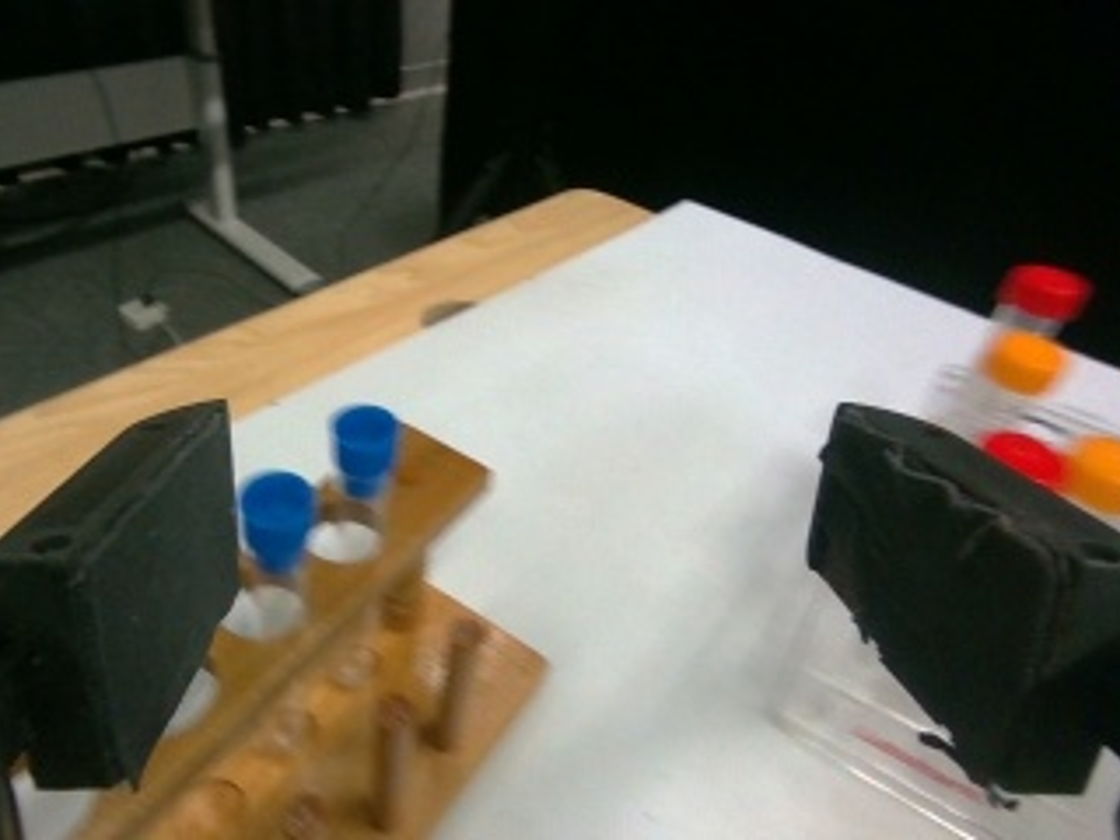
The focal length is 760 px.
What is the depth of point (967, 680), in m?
0.071
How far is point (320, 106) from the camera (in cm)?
233.0
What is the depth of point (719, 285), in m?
0.505
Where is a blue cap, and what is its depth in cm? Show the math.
Position in the image: (278, 498)
Endpoints: (276, 474), (276, 572)
Span in pixels = 572 - 474 = 98 px
Actual span ≈ 2.2 cm
Distance = focal length · actual span / span in pixels = 760 · 2.2 / 98 = 17.1 cm
